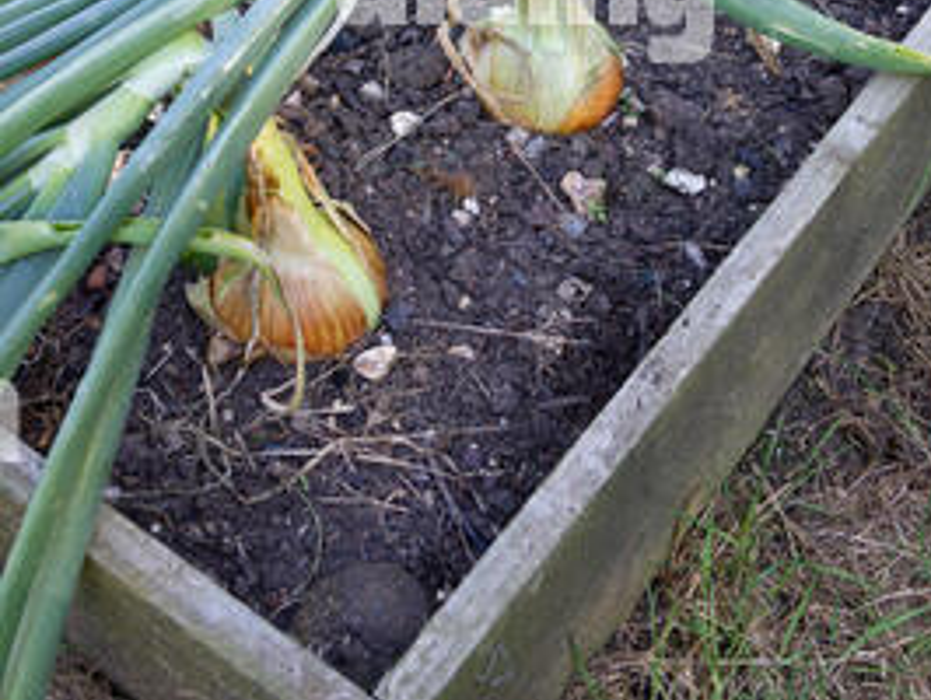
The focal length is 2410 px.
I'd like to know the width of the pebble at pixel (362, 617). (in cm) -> 5.8 centimeters
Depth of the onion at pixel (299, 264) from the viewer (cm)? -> 107.5 centimeters
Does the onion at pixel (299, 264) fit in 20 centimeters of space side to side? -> yep
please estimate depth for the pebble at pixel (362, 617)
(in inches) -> 39.8 inches
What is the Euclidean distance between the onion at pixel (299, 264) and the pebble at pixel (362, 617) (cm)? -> 15.9 centimeters
